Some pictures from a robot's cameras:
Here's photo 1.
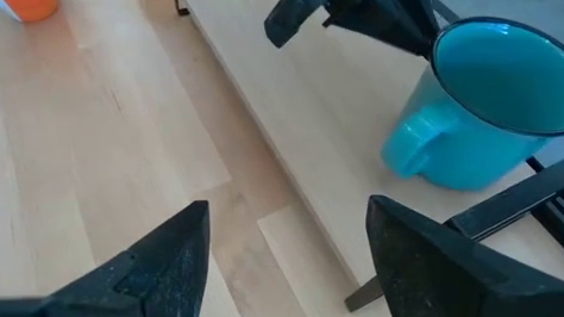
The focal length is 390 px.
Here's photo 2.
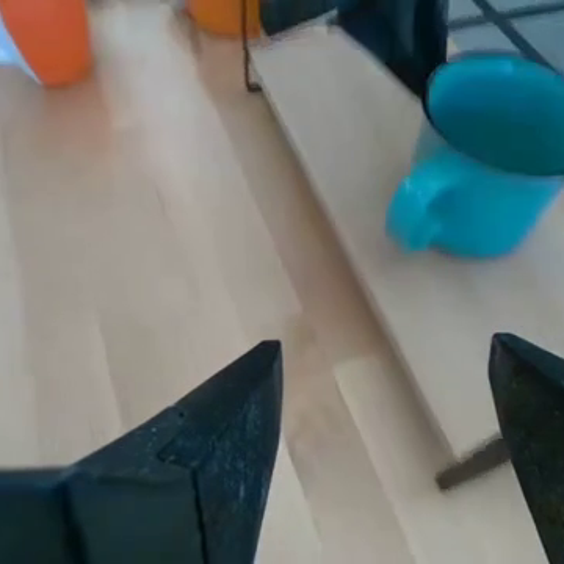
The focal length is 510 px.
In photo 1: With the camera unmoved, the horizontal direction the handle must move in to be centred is left.
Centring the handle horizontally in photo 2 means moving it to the left.
